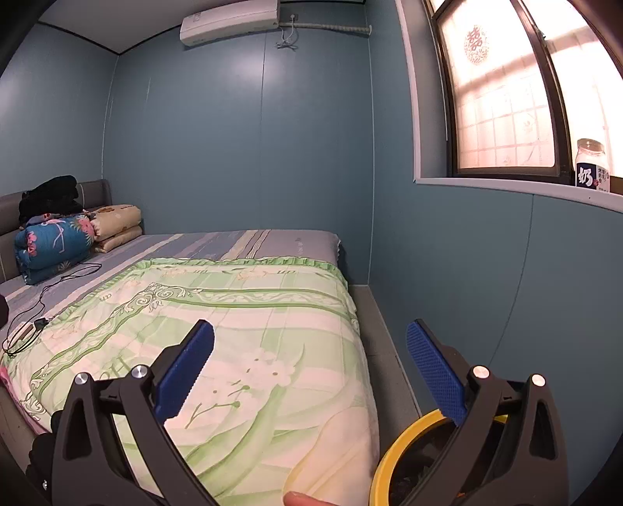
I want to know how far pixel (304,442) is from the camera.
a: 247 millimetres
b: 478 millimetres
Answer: a
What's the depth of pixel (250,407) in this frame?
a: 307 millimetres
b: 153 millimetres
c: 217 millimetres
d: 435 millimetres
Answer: a
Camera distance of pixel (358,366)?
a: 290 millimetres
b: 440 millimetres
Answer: b
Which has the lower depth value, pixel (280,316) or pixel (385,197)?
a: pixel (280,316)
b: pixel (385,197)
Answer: a
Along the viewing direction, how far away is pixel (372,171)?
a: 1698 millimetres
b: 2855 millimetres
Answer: a
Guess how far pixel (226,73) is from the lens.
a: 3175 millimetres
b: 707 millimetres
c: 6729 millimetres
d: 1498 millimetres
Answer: d
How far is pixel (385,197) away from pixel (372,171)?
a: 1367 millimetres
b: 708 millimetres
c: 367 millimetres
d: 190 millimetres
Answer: c
